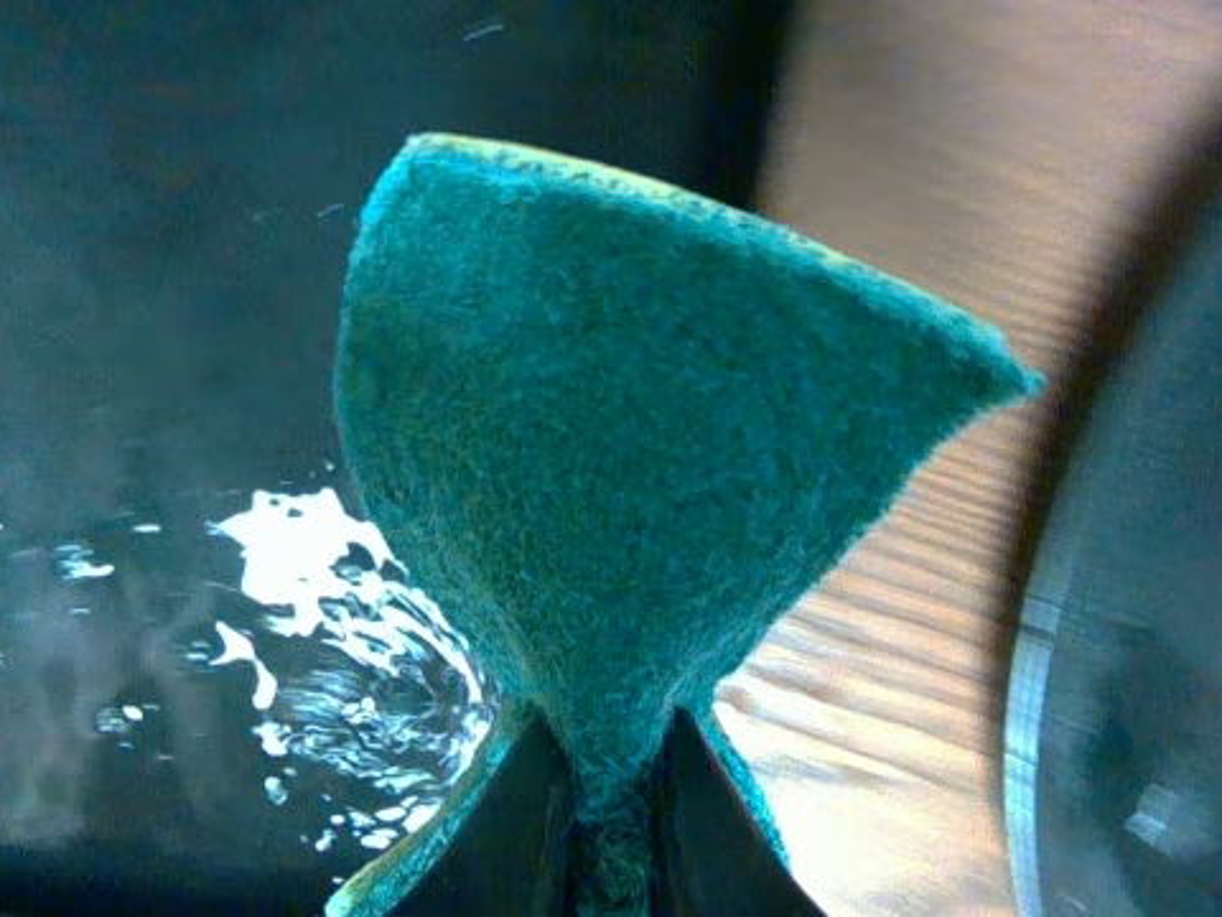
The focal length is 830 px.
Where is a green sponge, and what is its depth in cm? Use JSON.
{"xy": [650, 396], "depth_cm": 8.0}
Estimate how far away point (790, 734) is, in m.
0.197
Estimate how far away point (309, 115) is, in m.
0.156
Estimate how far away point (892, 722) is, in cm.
19.8
